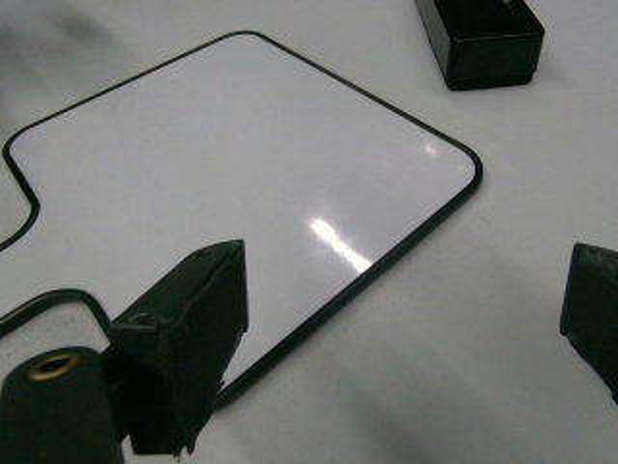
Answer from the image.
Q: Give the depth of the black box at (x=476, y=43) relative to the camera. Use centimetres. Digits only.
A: 21.0
